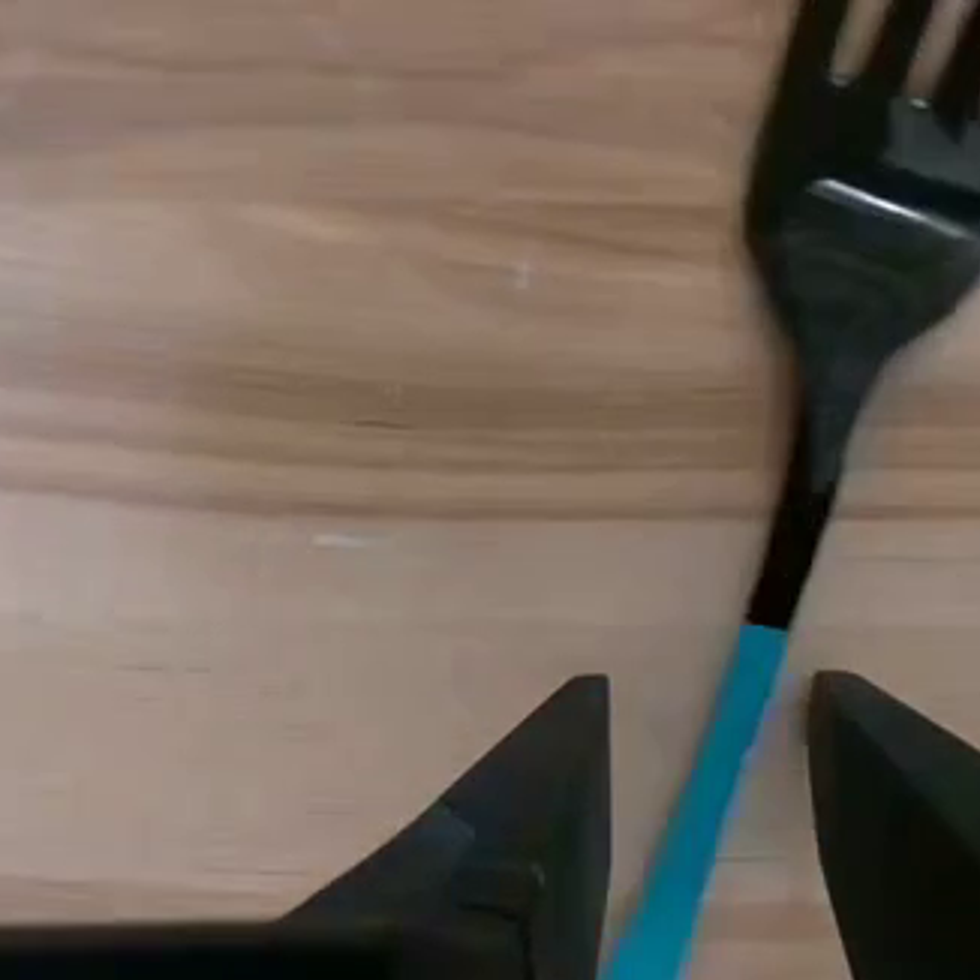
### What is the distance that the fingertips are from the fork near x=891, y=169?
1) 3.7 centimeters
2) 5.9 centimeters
2)

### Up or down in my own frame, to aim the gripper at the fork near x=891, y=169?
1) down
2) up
2)

